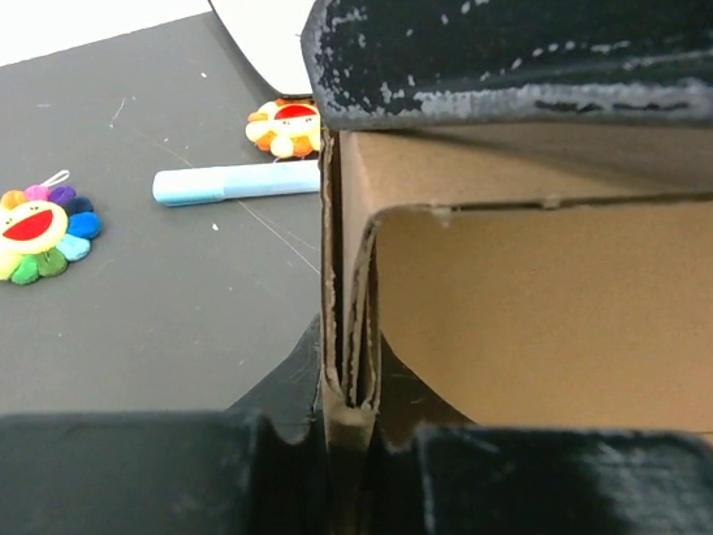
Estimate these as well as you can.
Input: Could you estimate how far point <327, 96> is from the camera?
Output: 2.3 in
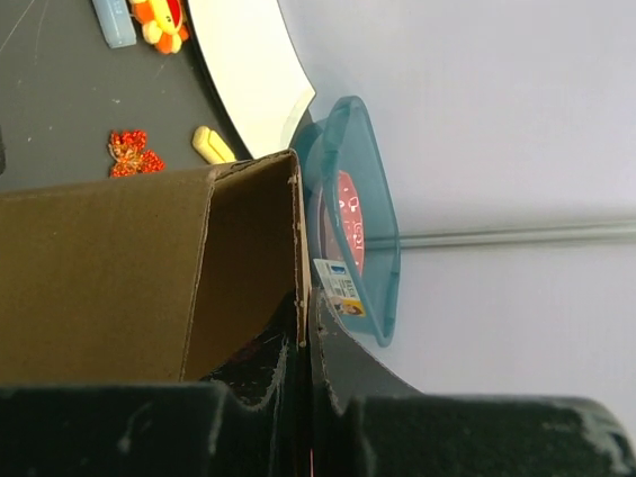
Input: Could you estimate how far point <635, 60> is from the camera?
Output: 21.8 in
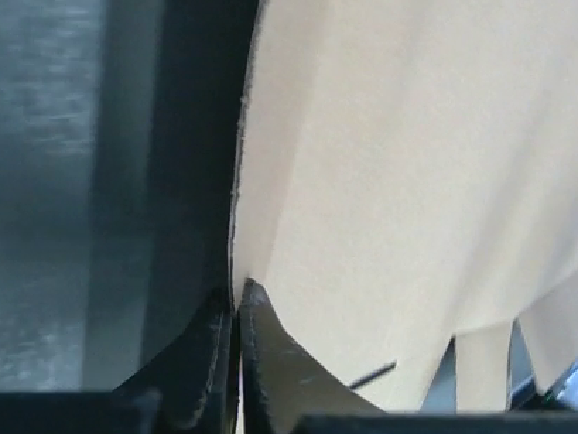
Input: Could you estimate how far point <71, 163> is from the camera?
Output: 4.5 in
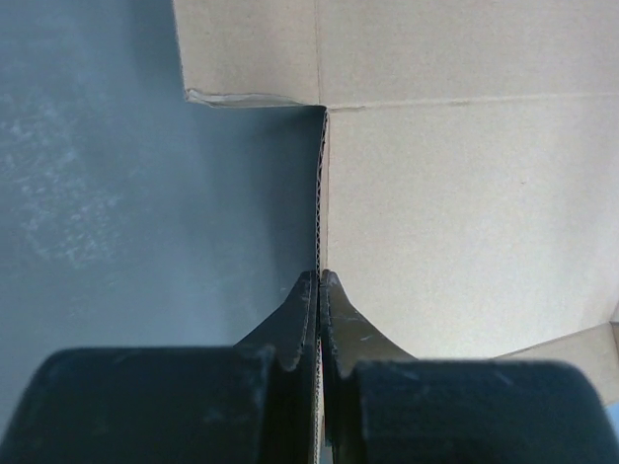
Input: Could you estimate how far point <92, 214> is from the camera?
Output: 6.3 in
